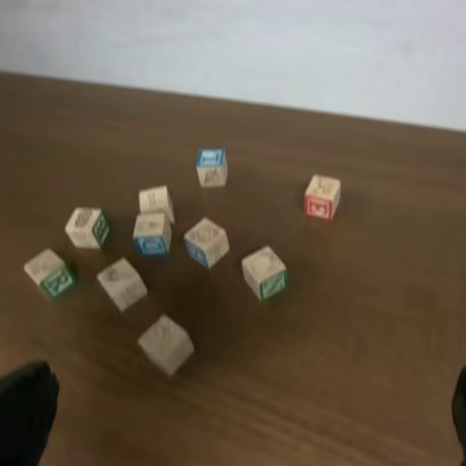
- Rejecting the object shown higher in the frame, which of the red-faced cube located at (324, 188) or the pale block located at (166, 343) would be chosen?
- The pale block
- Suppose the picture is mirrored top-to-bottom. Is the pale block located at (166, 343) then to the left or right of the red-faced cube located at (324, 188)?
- Left
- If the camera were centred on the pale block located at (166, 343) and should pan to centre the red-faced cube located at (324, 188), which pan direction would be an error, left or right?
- Left
